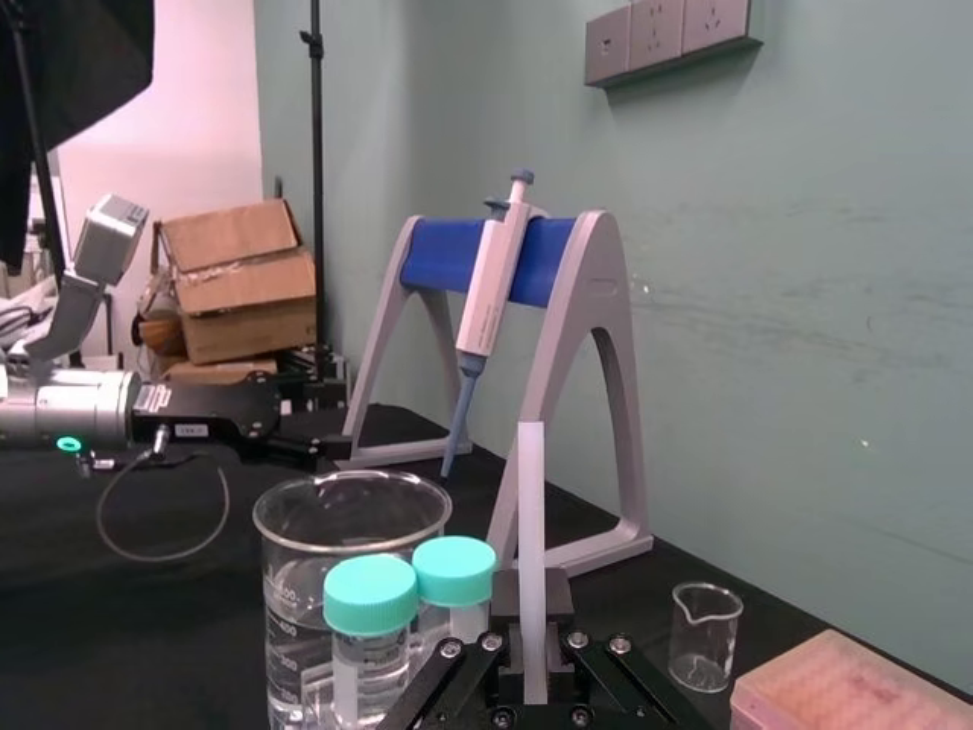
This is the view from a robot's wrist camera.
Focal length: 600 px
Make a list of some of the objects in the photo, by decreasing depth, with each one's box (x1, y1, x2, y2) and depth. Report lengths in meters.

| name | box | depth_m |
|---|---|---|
| cardboard box | [160, 199, 315, 365] | 1.726 |
| cardboard box | [164, 360, 277, 385] | 1.707 |
| wall power socket | [585, 0, 765, 88] | 0.774 |
| pipette | [441, 170, 546, 479] | 0.449 |
| pipette stand | [341, 211, 652, 576] | 0.404 |
| small glass beaker | [669, 582, 743, 694] | 0.357 |
| small glass beaker | [254, 471, 452, 730] | 0.320 |

